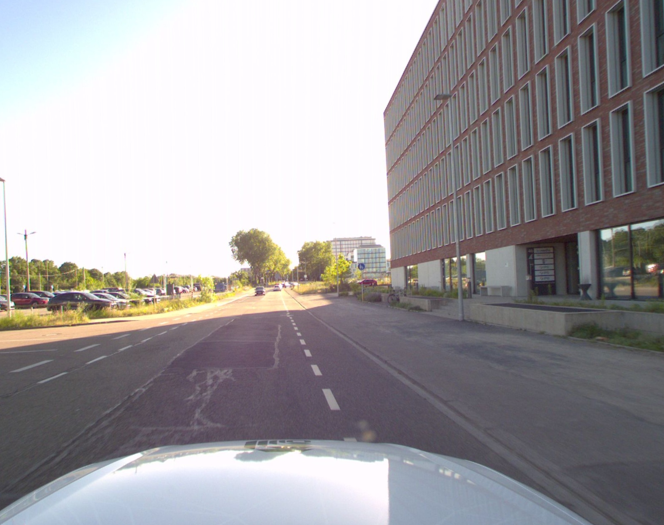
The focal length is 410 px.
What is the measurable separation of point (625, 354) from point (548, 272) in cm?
1428

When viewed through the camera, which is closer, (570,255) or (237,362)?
(237,362)

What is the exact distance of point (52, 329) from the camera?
19.7 meters

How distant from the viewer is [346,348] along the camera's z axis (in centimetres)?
1073

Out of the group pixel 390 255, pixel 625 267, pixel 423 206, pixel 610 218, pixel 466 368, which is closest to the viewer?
pixel 466 368

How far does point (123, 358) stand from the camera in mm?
9034

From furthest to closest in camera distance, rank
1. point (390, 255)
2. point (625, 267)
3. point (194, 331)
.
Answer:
point (390, 255)
point (625, 267)
point (194, 331)

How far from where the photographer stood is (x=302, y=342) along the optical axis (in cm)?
1144

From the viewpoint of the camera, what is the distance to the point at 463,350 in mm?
9850

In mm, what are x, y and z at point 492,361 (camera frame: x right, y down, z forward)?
(2944, 1876, 8200)

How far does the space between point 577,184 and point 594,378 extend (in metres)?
13.0

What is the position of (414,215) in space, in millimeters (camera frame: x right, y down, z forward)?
(7224, -4185, 39827)

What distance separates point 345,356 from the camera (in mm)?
9224

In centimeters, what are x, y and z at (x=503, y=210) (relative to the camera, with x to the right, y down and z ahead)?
(889, -270, 2378)

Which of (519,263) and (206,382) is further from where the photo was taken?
(519,263)

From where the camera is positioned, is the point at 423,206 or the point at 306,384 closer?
the point at 306,384

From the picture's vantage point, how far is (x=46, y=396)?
5.65 meters

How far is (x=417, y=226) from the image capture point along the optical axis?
38.6 metres

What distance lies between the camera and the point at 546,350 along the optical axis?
9469 mm

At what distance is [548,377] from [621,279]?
12.8 meters

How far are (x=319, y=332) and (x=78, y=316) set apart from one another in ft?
55.5

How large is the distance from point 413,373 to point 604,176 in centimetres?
1304

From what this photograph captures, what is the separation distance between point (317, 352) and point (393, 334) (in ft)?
13.1
